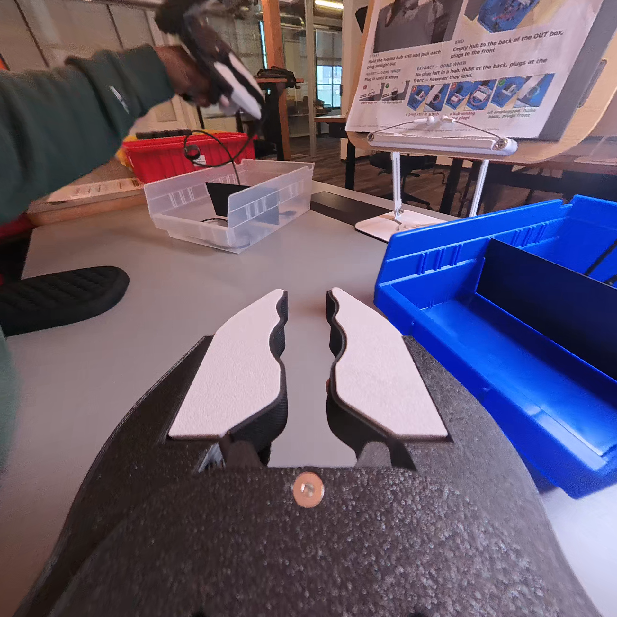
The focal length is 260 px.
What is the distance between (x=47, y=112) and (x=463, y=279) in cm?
58.2

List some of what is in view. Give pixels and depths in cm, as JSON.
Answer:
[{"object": "grey table", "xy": [200, 293], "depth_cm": 37.0}]

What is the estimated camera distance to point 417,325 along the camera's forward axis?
229 millimetres

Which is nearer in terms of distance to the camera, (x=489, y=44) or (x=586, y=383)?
(x=586, y=383)

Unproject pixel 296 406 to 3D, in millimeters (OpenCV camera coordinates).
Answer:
(-11, 86, 225)

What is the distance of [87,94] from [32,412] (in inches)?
16.60

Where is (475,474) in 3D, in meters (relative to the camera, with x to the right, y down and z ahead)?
(0.036, 0.036, 0.056)

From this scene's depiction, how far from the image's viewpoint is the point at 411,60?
378 mm

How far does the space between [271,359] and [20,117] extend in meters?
0.493

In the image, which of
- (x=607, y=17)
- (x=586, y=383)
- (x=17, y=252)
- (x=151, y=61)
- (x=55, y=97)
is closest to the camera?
(x=586, y=383)

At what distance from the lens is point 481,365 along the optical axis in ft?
0.617

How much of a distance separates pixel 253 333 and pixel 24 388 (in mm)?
307

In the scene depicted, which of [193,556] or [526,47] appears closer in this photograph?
[193,556]

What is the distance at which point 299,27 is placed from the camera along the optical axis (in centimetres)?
498.9

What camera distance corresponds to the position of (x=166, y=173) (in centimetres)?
83.0

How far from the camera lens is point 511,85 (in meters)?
0.312

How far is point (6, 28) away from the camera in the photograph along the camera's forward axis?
4.147 meters

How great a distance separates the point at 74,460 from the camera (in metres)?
0.198
